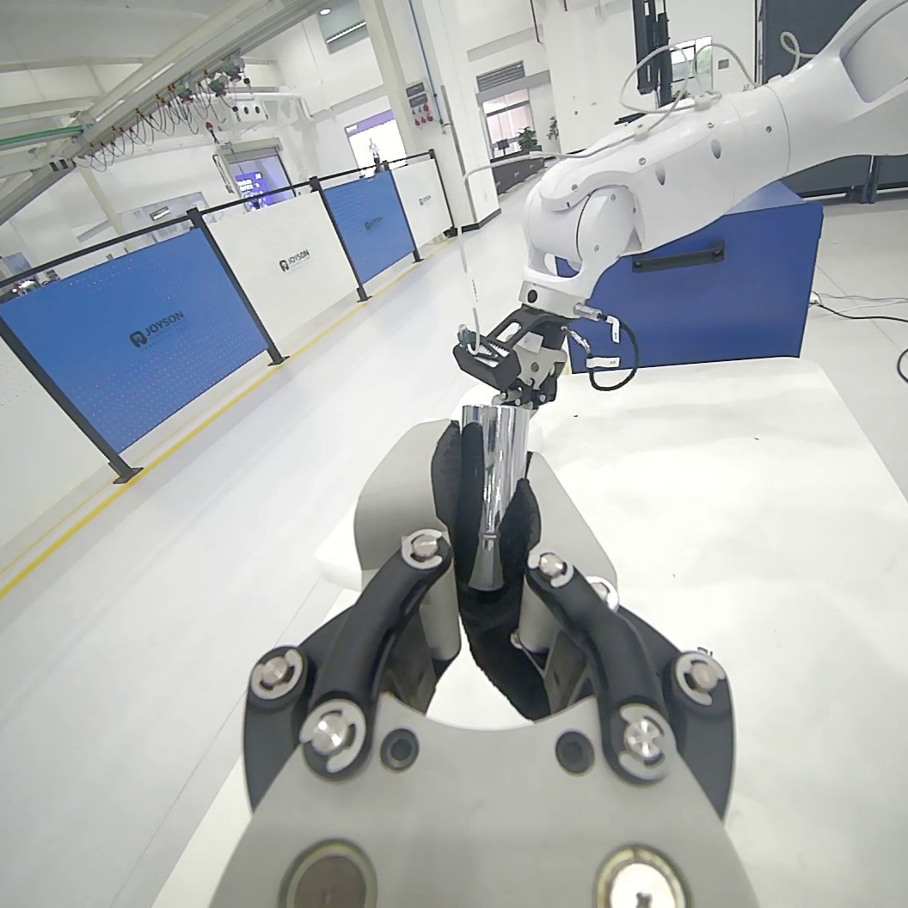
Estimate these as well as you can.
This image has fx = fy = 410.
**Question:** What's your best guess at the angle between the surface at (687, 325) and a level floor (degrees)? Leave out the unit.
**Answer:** 89

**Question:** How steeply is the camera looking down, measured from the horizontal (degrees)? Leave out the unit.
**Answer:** 32

